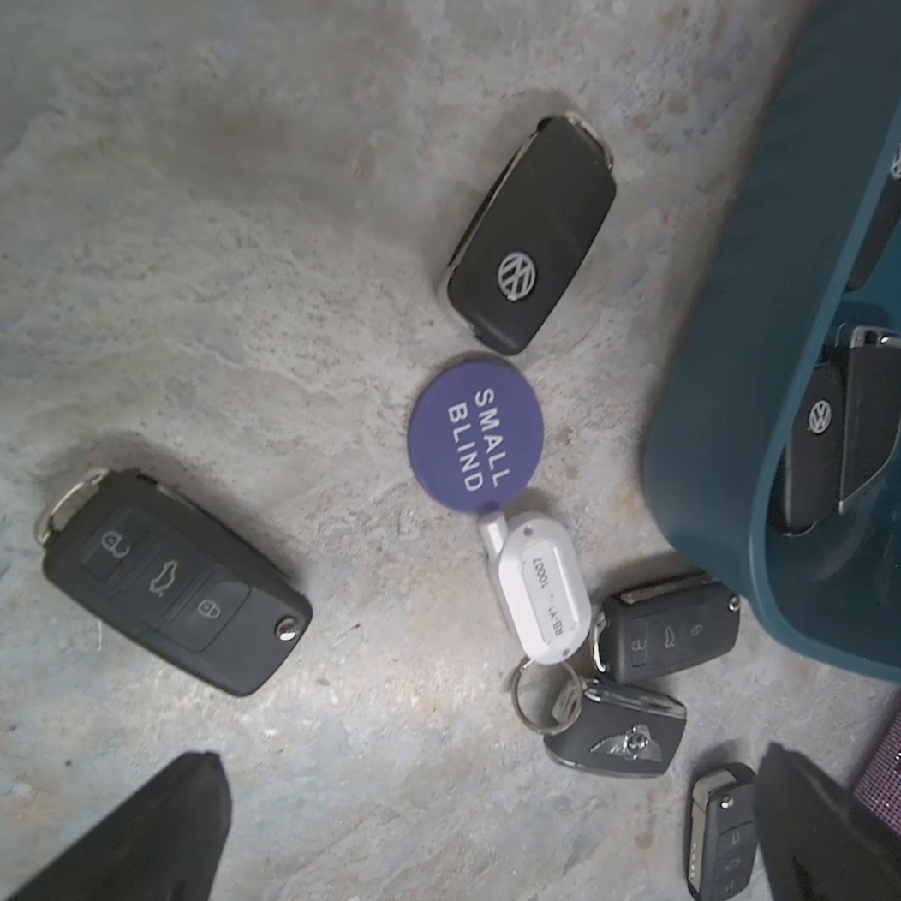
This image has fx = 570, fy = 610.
how long the white tag is, in inches? Just the number.
=> 2.2
Estimate the white tag's real width, not how big it looks in the image. Answer in inches. Just the number.
=> 1.2
Between the purple disc and the winged-badge fob at (621,729), which is nearer the lens?
=> purple disc
Give an estimate of the distance between the white tag at (540,595) and the purple disc at (477,438). Answer in inches. Just the number.
=> 2.2
I want the one farther from the camera, the black flip fob at (174,569) or the white tag.
=> white tag
